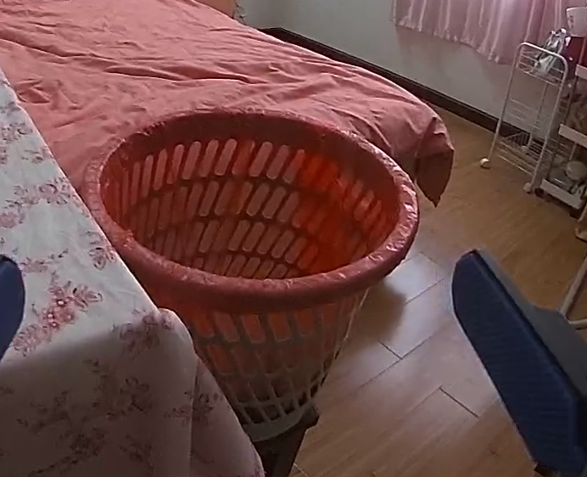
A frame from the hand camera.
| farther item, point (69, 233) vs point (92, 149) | point (92, 149) |
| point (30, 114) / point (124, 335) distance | 91.8 cm |
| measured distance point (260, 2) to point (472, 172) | 199.4 cm |
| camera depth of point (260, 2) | 325.9 cm |
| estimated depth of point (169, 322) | 28.3 cm |
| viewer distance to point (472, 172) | 212.7 cm |
